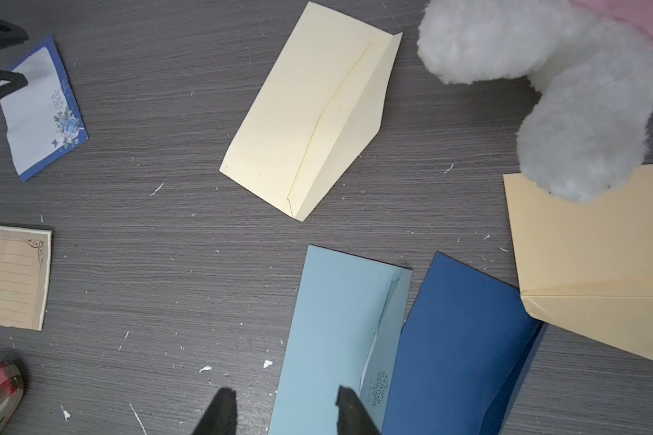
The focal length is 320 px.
Check whether the light blue envelope at (335, 328) lies right of the TCP. Write 1 for yes and 0 for no. 1
How far forward is the light blue envelope at (335, 328), measured from the fingertips along where the gripper points in inches? 7.4
